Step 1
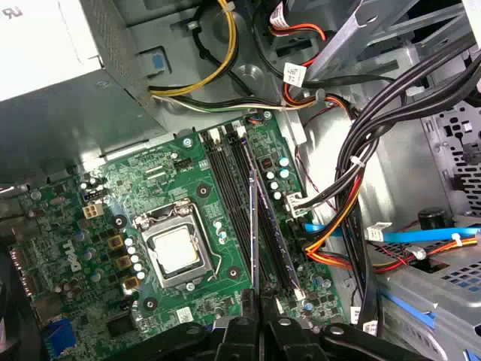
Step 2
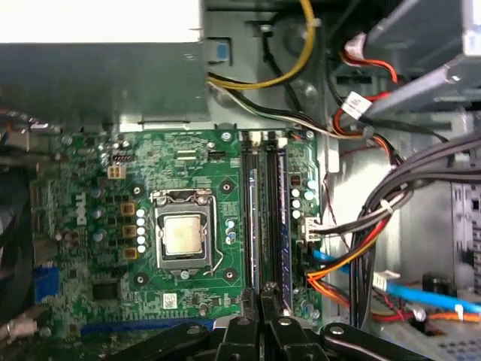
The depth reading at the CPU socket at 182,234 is twenty-five centimetres.
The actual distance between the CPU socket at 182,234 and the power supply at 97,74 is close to fourteen centimetres.
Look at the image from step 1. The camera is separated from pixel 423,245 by twenty-four centimetres.
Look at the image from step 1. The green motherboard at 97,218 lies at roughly twenty-five centimetres from the camera.
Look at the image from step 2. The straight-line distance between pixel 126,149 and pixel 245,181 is ten centimetres.
